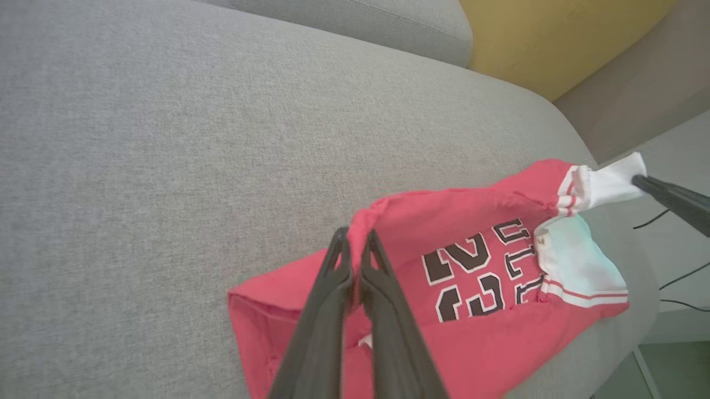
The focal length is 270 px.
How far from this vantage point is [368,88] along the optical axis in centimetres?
28.6

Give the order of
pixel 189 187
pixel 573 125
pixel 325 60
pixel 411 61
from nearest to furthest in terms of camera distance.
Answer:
pixel 189 187
pixel 325 60
pixel 411 61
pixel 573 125

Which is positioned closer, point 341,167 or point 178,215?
point 178,215

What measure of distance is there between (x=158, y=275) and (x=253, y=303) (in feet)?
0.176

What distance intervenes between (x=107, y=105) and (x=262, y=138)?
99 mm

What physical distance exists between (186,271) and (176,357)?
0.145 feet

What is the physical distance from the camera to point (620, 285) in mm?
303

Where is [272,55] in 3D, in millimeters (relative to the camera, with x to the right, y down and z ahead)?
(-78, -146, 252)

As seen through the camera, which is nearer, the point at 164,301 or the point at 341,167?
the point at 164,301

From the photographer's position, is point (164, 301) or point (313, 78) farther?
point (313, 78)

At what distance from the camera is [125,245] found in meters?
0.143

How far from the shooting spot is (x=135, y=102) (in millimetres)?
177

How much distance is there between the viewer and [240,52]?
23.7 centimetres

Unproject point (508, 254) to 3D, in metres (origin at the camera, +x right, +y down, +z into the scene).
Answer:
(0.152, 0.043, 0.265)

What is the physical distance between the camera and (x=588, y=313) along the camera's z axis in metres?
0.286

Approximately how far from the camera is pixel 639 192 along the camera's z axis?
0.889ft

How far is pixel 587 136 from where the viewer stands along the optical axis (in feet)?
2.428

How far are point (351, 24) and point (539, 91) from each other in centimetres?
55.8

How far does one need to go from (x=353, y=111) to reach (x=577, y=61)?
2.315 ft

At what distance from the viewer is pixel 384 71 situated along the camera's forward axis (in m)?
0.319

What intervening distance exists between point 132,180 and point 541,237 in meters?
0.359

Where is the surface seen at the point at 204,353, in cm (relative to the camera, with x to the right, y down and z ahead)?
(-7.9, 7.5, 14.0)

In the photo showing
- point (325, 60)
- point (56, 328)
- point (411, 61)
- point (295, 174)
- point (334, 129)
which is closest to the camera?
point (56, 328)
